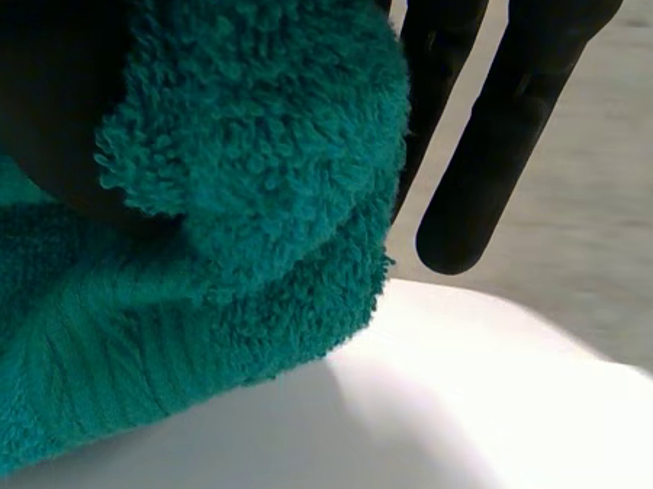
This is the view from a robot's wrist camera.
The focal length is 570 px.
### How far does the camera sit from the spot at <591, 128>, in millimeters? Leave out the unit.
508

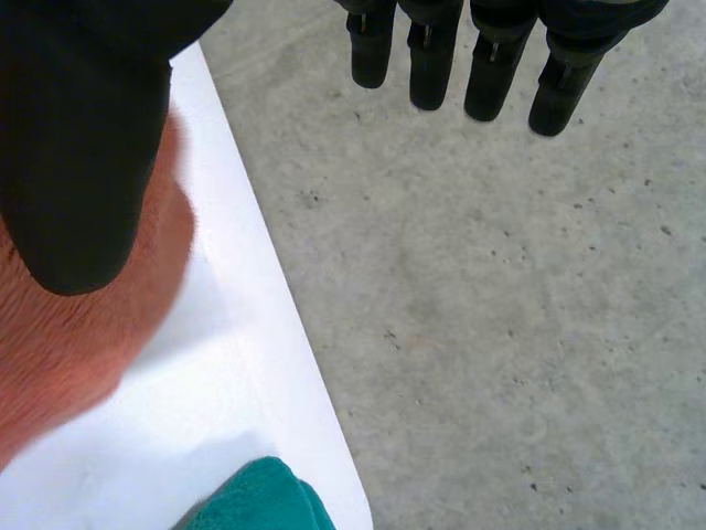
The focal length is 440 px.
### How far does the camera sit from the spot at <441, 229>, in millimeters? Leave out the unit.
537

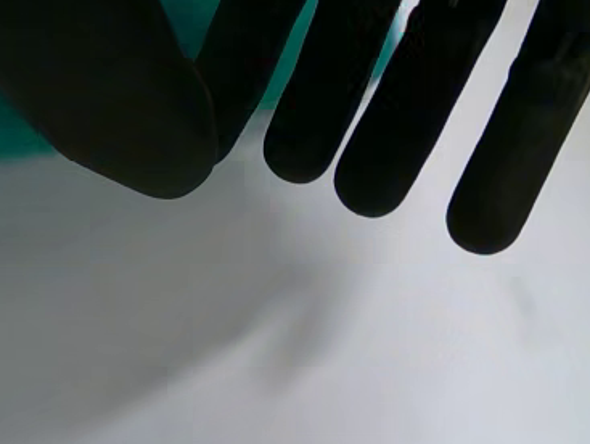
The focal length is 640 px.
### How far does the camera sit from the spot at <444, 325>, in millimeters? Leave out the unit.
240

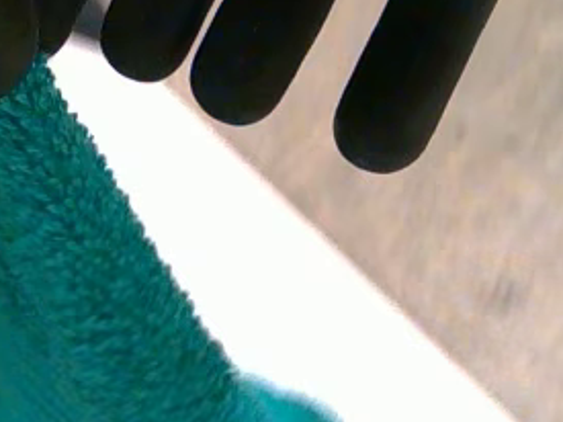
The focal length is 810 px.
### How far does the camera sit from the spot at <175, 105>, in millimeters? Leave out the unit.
778

